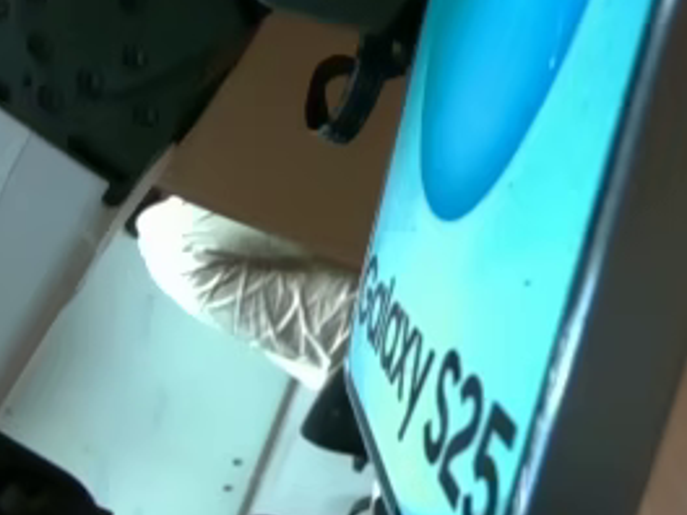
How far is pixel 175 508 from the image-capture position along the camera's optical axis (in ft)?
10.42

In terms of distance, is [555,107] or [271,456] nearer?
[555,107]

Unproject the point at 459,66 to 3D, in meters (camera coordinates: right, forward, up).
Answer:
(0.011, 0.083, 0.018)

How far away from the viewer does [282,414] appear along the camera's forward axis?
309.8 centimetres

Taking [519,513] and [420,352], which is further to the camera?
[420,352]

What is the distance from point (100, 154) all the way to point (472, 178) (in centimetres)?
20.2

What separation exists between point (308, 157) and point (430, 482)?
814mm

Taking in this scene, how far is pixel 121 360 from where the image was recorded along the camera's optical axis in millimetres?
3116

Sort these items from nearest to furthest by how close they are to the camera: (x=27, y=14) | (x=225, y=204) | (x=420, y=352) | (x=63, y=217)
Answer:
(x=420, y=352) → (x=27, y=14) → (x=63, y=217) → (x=225, y=204)

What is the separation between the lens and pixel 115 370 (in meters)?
3.12

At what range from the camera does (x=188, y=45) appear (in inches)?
8.82

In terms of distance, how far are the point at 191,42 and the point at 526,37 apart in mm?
174

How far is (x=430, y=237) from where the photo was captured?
3.12 inches

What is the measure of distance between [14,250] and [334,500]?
9.700 feet

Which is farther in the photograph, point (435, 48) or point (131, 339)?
point (131, 339)

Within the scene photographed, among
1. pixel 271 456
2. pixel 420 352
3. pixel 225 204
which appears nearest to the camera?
pixel 420 352

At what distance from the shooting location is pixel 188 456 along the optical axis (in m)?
3.15

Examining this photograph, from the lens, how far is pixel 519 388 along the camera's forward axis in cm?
5.0

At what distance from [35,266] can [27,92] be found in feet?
0.21

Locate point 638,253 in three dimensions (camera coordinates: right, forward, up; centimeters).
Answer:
(1.5, 4.3, 0.0)

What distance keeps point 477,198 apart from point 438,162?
1.6cm

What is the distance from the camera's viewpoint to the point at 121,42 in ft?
0.73

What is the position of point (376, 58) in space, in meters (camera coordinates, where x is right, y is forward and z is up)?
(0.006, 0.153, 0.035)
